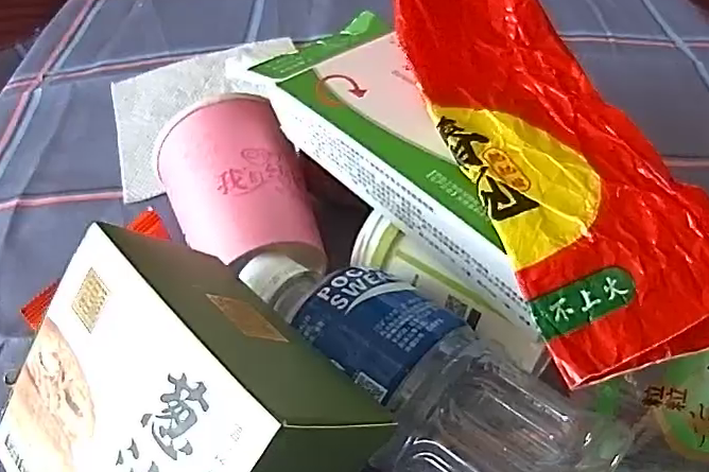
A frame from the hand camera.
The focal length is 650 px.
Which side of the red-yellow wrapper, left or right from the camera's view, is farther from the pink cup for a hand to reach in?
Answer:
right
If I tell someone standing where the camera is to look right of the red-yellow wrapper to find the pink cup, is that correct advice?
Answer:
no
